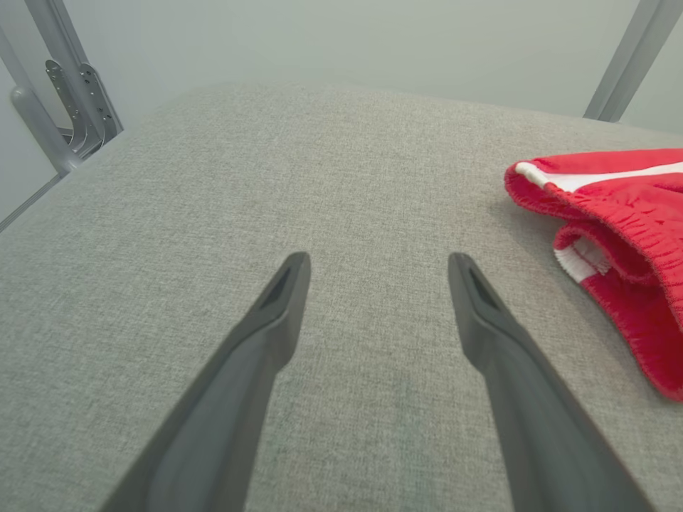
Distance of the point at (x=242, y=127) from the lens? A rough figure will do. 288 millimeters
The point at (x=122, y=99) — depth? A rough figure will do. 738 millimeters
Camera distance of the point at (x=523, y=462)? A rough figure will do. 60 millimeters
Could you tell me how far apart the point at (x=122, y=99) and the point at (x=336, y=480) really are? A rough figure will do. 870 millimeters
